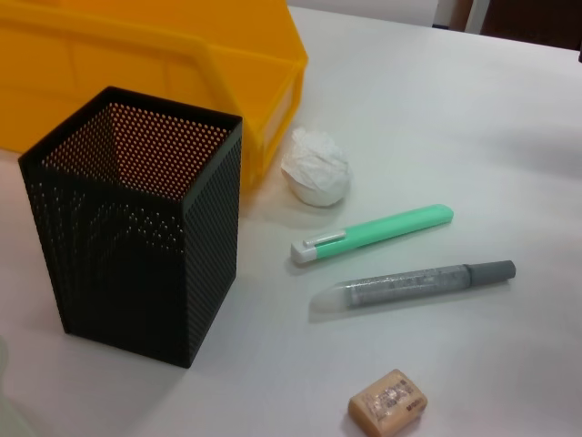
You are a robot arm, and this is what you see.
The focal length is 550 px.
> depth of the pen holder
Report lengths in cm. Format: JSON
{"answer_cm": 23.2}
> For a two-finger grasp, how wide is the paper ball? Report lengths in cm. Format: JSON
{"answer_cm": 4.9}
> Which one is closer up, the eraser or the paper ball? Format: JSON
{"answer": "eraser"}
